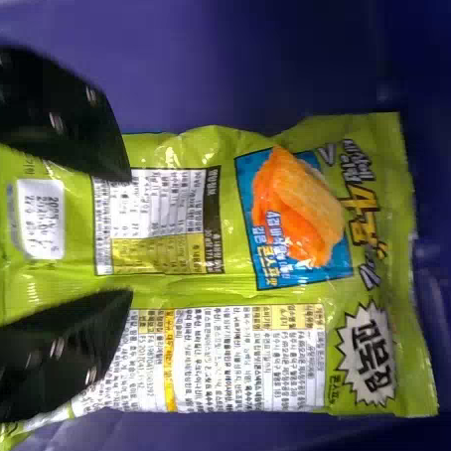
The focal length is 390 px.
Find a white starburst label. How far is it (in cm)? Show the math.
Position in the image: (366, 347)
Edge pixels: (364, 307), (368, 404)
Size in the image = √((368 − 364)² + (404 − 307)²) = 97 px
True size ≈ 5.0 cm
Distance = focal length × true size ÷ size in the image = 390 × 5.0 ÷ 97 = 20.1 cm
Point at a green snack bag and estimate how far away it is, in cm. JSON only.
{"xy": [259, 247], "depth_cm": 18.4}
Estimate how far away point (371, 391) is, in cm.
19.7
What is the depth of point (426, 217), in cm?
22.4
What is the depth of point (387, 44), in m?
0.23
